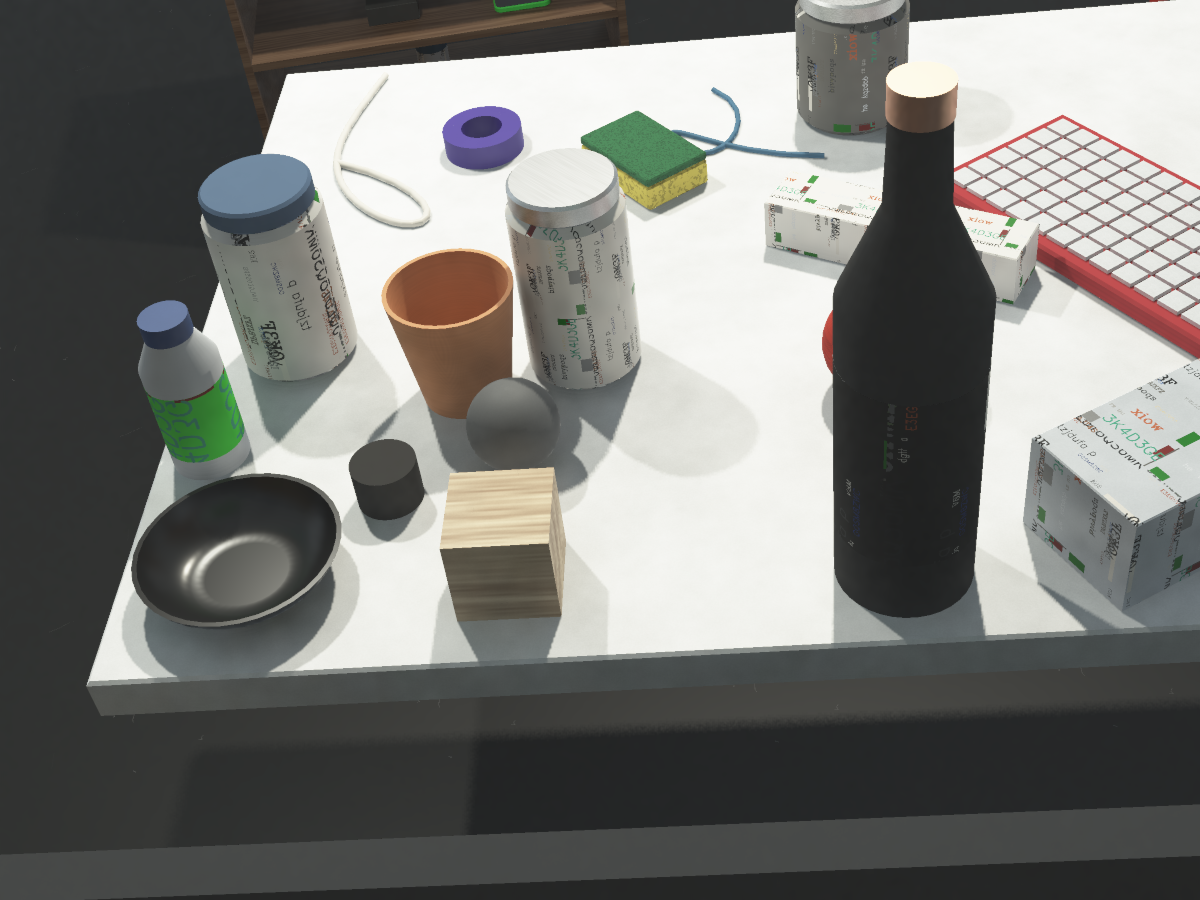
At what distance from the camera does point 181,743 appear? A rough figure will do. 67 inches
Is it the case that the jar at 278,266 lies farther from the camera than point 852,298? yes
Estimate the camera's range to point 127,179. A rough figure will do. 101 inches
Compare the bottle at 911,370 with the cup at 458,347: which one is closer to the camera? the bottle
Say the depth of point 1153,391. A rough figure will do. 34 inches
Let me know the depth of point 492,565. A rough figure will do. 33 inches
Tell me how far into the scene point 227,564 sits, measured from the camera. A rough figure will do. 36 inches
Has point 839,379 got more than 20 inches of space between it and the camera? yes
